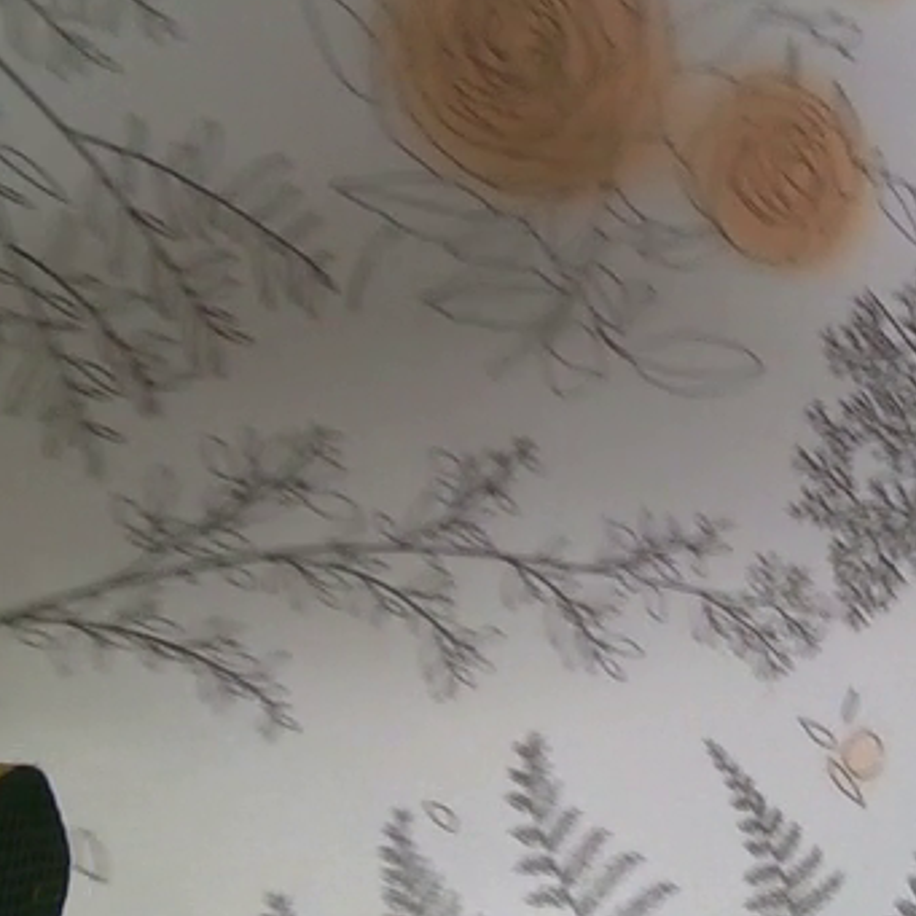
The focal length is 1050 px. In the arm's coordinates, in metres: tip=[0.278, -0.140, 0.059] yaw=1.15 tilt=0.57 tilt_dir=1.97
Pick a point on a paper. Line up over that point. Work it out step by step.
Paper: pixel (554, 355)
Where the gripper would land: (424, 678)
Offset right in the image ≈ 0.017 m
Offset up in the image ≈ 0.042 m
Image right, in the arm's axes = (cos(yaw), sin(yaw)) = (cos(1.15), sin(1.15)) = (0.408, 0.913)
Image up, in the arm's axes = (-sin(yaw), cos(yaw)) = (-0.913, 0.408)
Move = offset right × image right + offset up × image up = 0.017 × (0.408, 0.913) + 0.042 × (-0.913, 0.408) = (-0.031, 0.033) m
New position = tip + move = (0.278, -0.140) + (-0.031, 0.033) = (0.247, -0.107) m
Length of the move = √((-0.031)² + 0.033²) = 0.045 m
Lined up before the move (within 0.02 m)? 0.045 ≥ 0.02, so no
